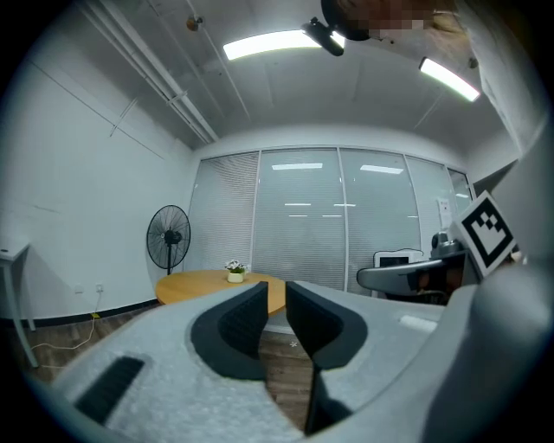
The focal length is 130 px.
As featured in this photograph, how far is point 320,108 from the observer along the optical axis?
1.810 m

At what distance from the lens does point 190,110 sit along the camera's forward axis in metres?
1.269

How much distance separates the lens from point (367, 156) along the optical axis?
1530 millimetres

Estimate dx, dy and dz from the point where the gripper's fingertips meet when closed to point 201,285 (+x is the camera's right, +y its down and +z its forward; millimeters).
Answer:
(-524, 405, 642)

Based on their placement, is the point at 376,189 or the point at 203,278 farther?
the point at 376,189

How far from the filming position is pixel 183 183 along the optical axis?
182.3 cm

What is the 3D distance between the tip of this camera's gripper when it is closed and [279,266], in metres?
1.405

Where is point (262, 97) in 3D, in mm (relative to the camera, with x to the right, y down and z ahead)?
(-263, -2151, 1810)

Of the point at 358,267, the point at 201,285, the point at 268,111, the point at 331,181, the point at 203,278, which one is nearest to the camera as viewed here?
the point at 201,285

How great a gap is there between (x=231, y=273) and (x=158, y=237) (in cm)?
107.0

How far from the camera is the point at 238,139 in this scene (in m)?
1.892

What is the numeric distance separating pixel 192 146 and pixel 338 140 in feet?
8.219

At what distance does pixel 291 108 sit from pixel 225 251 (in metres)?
2.535

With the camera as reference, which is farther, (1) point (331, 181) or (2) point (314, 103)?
(2) point (314, 103)

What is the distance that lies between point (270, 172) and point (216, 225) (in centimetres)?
100.4

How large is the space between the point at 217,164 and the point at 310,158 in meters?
1.395

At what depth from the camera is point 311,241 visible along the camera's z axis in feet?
4.688

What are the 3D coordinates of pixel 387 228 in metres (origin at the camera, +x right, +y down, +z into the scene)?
(1.335, 0.128, 1.311)

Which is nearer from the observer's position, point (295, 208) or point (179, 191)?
point (295, 208)

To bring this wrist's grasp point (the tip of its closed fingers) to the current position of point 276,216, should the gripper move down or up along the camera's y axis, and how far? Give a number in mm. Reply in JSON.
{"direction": "up", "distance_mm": 74}

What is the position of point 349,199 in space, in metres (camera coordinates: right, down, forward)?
(0.867, -0.230, 1.455)

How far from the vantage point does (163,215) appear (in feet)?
4.115

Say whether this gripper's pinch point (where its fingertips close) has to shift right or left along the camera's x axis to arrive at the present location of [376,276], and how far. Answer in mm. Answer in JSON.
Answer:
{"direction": "right", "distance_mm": 104}

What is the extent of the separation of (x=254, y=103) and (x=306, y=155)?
1.545 metres

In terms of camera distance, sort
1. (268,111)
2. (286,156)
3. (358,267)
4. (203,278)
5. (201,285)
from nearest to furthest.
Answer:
(201,285) < (203,278) < (358,267) < (286,156) < (268,111)

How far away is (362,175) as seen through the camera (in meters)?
1.489

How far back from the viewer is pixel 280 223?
1524mm
